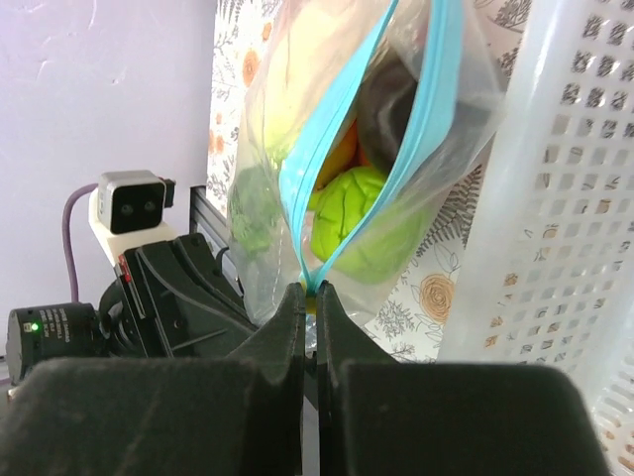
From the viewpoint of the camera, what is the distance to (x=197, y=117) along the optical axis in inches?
24.90

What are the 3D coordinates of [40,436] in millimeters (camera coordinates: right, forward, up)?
(-22, 30, -15)

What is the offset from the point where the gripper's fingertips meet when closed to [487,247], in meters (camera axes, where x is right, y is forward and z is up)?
(0.068, 0.002, 0.017)

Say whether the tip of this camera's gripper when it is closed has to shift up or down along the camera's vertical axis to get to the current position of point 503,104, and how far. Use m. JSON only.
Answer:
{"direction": "up", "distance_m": 0.069}

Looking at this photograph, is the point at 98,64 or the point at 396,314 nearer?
the point at 396,314

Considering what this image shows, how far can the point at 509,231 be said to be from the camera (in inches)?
5.86

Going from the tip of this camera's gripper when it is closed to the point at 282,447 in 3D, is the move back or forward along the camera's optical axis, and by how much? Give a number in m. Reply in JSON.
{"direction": "back", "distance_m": 0.093}

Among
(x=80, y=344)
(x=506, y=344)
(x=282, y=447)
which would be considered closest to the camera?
(x=282, y=447)

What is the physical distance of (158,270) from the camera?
267 millimetres

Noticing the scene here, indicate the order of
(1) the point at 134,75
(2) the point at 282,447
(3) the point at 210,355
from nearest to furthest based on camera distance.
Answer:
(2) the point at 282,447
(3) the point at 210,355
(1) the point at 134,75

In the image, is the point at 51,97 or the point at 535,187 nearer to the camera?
the point at 535,187

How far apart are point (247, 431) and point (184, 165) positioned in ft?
2.239

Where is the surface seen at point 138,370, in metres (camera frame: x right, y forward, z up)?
(-0.016, 0.034, -0.011)

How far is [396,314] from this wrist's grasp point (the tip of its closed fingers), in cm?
21.3

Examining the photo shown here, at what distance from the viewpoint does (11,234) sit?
0.562 meters

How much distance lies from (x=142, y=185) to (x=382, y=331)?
239 millimetres

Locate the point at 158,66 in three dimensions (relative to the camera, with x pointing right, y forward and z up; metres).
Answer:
(-0.233, 0.563, 0.256)

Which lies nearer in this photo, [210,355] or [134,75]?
[210,355]

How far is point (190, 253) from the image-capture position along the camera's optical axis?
28.9 centimetres

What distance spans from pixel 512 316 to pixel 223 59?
517mm

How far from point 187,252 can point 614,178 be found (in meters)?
0.257

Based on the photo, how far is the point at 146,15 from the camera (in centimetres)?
52.4

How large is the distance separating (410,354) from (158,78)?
520 mm

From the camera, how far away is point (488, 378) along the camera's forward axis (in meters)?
0.033

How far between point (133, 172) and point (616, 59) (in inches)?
11.36

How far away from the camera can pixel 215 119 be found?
59.2 cm

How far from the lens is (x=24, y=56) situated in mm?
475
